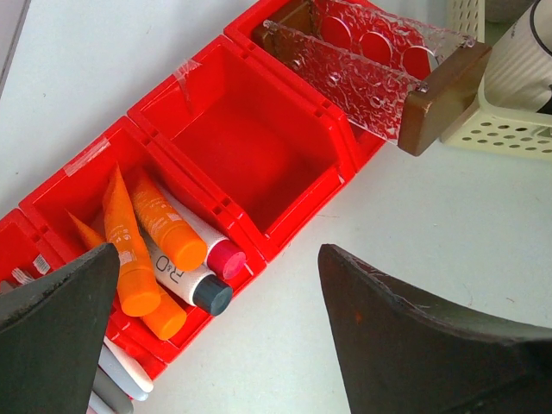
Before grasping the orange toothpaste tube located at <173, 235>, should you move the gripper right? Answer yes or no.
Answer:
no
